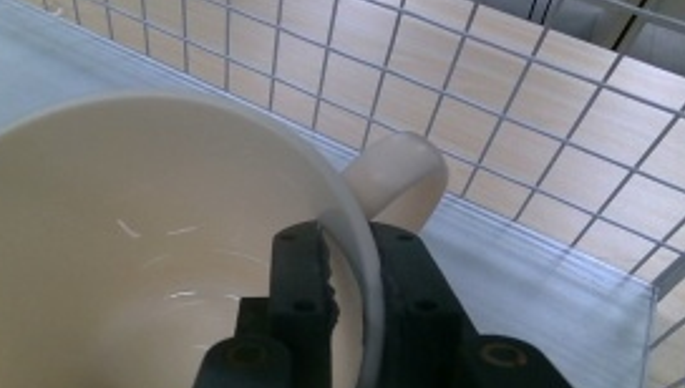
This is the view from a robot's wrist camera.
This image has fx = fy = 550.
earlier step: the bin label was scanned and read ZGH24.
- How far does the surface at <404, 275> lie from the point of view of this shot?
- about 8.7 centimeters
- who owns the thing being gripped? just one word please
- unknown
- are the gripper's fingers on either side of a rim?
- Yes, one finger is on each side of the rim.
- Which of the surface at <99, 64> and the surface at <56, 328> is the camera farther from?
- the surface at <99, 64>
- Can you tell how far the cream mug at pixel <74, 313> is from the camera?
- about 15.9 centimeters
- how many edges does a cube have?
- twelve edges
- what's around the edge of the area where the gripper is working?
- There's a grey wire mesh along the edge, with a light wood-look surface beyond it.
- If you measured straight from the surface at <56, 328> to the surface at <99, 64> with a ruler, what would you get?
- about 17.1 centimeters
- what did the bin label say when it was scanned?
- it said ZGH24
